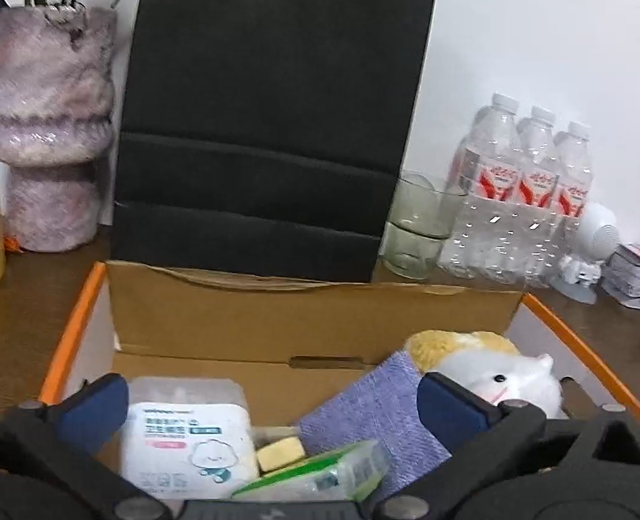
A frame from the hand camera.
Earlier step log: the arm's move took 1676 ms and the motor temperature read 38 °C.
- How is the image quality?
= The image is evenly lit but somewhat soft and low in detail.
- how far the purple cloth near (x=386, y=424) from the spot near (x=276, y=102)
Give it in cm. Just the number.
= 28.2
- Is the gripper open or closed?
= Open
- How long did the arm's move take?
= 1676 ms
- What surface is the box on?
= A brown tabletop
- Need depth of the spot near (x=276, y=102) from the camera. Give it in cm. Just the number.
= 37.5
